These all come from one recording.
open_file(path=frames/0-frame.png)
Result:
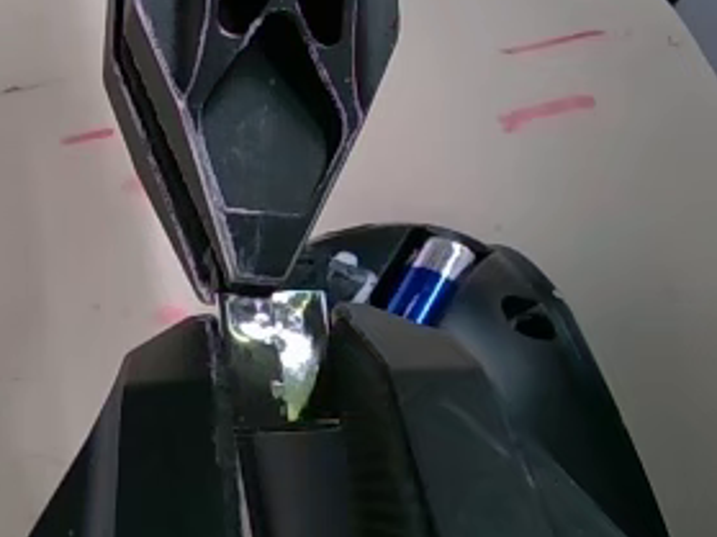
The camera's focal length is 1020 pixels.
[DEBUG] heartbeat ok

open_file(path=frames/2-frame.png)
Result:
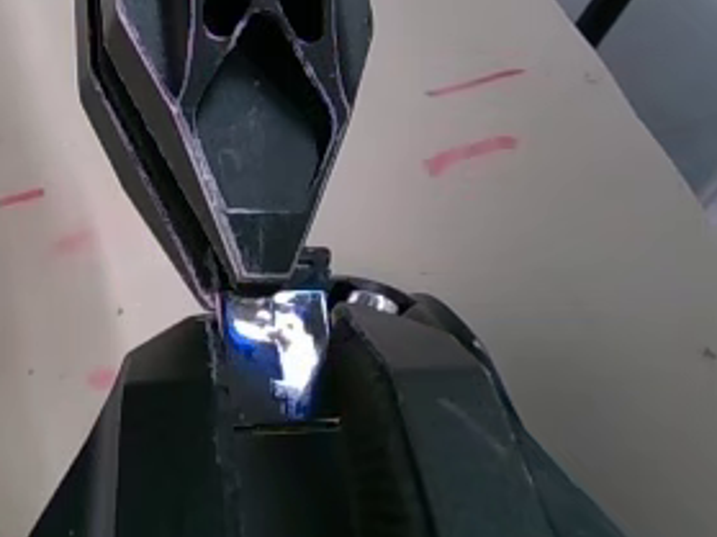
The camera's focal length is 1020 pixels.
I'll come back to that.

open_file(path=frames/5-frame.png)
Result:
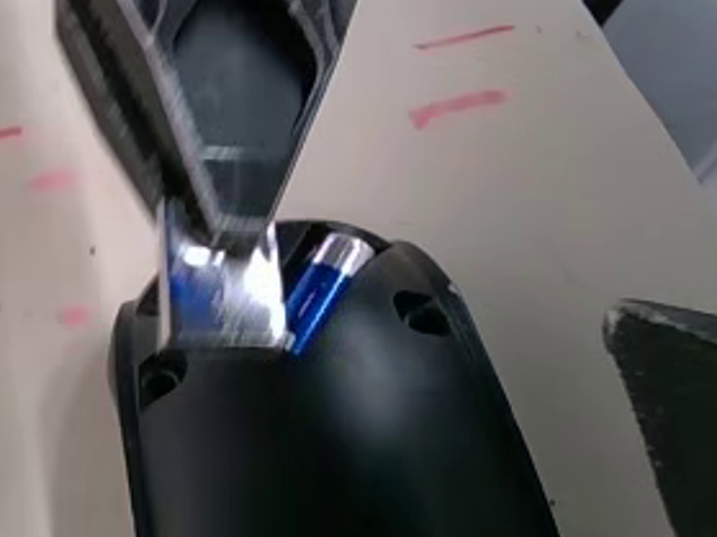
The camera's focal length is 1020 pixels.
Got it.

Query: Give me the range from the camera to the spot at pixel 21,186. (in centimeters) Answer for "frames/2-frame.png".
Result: 22.2 centimetres
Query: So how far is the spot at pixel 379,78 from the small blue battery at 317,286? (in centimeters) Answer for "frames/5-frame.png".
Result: 7.6 centimetres
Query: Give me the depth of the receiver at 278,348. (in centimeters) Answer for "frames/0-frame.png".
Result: 9.6 centimetres
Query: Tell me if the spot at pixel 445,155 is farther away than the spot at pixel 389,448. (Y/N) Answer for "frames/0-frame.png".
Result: Y
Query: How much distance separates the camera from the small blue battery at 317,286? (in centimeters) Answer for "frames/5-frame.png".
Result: 16.0 centimetres
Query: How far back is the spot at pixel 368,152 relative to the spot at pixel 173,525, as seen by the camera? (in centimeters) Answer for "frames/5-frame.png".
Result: 7.2 centimetres
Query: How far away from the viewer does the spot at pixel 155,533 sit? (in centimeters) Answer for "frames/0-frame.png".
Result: 6.5 centimetres
